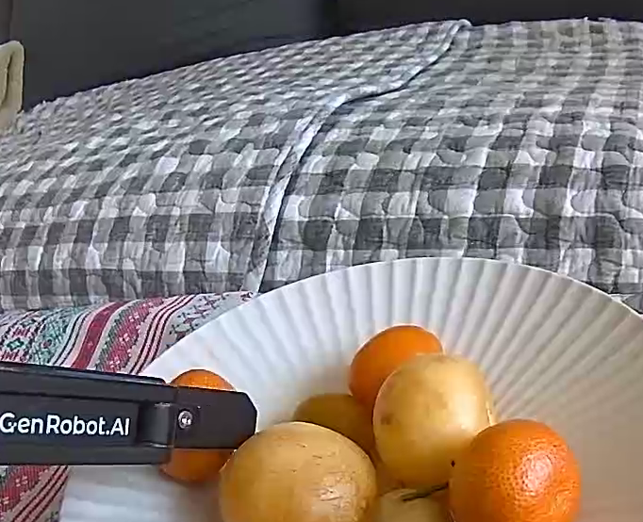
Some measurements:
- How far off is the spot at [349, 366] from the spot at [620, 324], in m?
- 0.108 m
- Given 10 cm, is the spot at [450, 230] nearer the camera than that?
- No
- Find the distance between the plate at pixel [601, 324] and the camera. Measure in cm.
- 23.9 cm
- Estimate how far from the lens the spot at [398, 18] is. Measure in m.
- 0.824 m
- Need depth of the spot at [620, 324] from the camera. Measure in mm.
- 234 mm
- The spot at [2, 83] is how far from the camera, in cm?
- 103.3 cm
